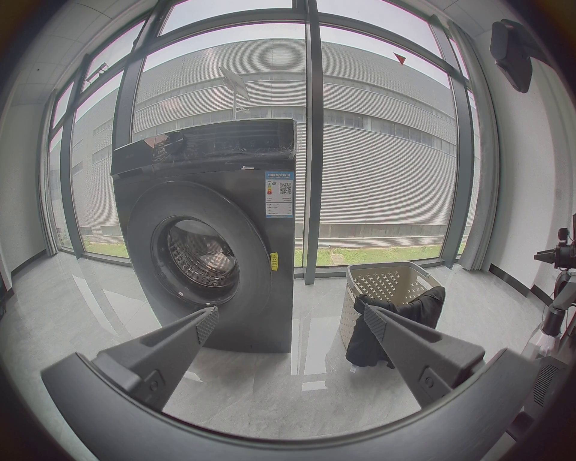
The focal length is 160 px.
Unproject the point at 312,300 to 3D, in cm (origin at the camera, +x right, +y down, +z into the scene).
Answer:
(15.3, 43.4, 90.2)

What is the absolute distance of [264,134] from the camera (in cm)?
31.1

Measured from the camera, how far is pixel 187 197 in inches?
13.00

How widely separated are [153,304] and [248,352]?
447 millimetres

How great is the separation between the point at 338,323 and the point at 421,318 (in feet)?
1.424

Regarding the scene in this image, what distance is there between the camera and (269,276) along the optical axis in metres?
0.395

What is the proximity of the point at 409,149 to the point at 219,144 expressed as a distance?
1.314 metres

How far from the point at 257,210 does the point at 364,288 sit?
62.2cm

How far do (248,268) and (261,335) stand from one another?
0.312 m

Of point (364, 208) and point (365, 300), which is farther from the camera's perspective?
point (364, 208)

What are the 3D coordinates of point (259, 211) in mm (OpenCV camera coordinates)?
(-67, -46, 368)

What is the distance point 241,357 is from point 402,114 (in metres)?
1.779

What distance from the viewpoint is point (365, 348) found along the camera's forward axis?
41.5 centimetres

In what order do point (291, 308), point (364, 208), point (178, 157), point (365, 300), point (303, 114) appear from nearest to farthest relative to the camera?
point (178, 157) < point (365, 300) < point (291, 308) < point (303, 114) < point (364, 208)

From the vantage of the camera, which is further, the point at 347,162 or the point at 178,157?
the point at 347,162

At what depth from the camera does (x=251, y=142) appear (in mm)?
313

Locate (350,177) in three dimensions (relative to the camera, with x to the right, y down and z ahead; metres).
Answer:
(0.426, -0.360, 0.984)

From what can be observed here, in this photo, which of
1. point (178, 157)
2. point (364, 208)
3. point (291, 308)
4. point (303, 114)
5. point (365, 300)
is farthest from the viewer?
point (364, 208)

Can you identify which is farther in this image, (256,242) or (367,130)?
(367,130)

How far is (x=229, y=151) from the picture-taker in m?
0.314

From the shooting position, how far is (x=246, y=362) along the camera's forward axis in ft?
1.696

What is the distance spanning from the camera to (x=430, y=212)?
1.084 metres

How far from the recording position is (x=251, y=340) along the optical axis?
51.6cm
